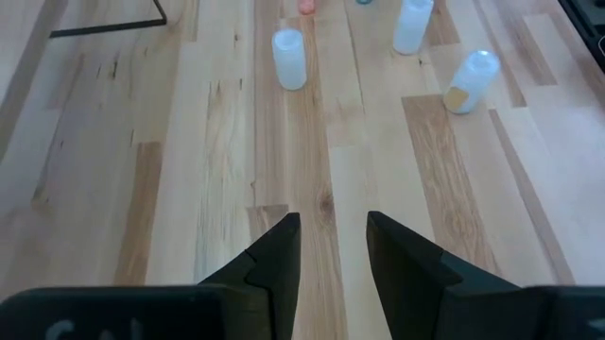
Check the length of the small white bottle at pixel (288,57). roughly 2.5 inches
